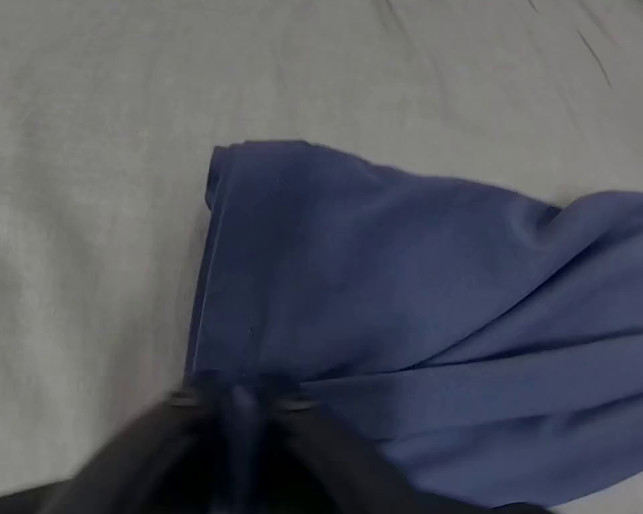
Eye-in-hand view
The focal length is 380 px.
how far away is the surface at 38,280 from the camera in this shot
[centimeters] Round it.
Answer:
12
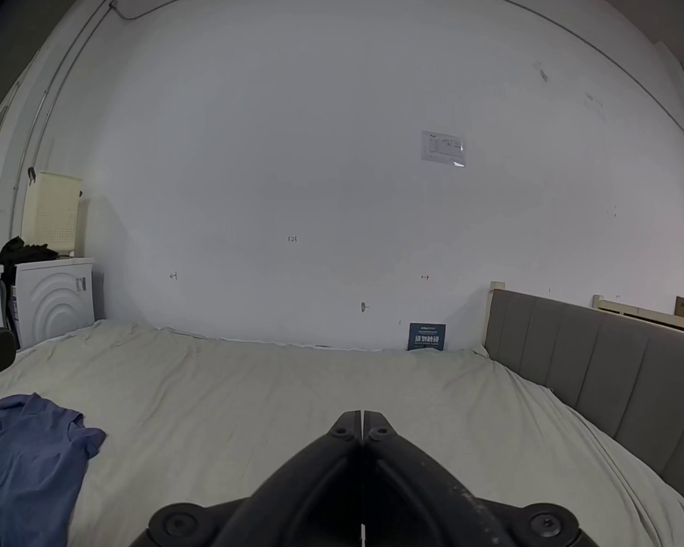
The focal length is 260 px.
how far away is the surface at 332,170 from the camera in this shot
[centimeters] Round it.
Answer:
116
